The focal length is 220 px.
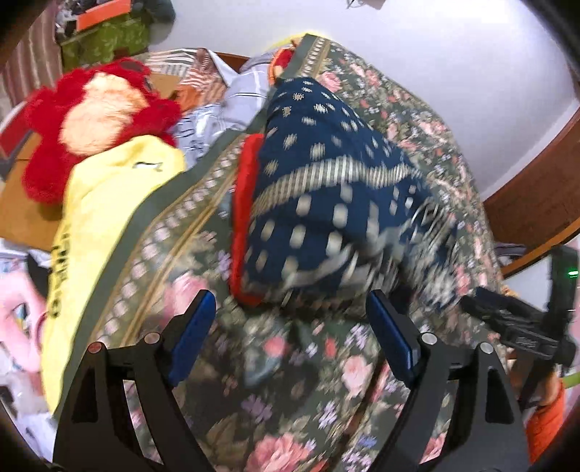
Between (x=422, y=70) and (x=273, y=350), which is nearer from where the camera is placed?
(x=273, y=350)

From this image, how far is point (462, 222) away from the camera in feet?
1.089

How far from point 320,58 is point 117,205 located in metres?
0.456

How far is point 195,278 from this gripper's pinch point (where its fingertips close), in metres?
0.084

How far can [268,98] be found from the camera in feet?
1.097

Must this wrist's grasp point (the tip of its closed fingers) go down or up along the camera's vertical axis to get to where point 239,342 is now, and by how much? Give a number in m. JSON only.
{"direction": "down", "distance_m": 0.058}

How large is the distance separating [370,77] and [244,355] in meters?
0.633

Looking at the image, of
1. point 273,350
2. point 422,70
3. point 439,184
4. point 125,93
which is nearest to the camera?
point 273,350

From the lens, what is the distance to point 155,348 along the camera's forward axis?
0.061 meters

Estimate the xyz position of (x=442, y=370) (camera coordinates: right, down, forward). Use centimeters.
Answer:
(4.9, 4.4, 4.9)

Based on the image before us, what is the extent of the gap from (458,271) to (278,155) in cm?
33.6

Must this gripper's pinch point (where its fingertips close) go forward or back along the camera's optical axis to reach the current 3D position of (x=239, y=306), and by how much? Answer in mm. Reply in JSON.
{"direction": "forward", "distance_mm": 57}

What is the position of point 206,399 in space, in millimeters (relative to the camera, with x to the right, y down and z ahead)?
(-65, 127, 127)

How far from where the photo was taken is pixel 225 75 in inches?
22.71

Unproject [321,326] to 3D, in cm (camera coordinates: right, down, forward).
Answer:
(3.2, 9.6, 21.5)

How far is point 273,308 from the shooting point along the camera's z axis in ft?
0.666

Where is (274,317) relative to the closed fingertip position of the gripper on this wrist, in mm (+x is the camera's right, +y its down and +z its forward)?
(-15, 43, 67)

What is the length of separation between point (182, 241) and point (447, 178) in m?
0.563

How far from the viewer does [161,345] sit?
63 mm

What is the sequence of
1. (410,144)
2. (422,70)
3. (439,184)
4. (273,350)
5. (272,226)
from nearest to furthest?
(272,226) → (273,350) → (439,184) → (410,144) → (422,70)

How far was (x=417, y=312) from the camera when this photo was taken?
0.248 meters

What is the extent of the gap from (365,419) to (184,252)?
258 millimetres

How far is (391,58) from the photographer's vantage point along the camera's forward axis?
901mm

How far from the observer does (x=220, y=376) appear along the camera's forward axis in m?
0.143

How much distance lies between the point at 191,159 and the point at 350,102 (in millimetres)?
316

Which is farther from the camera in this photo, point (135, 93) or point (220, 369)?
point (135, 93)
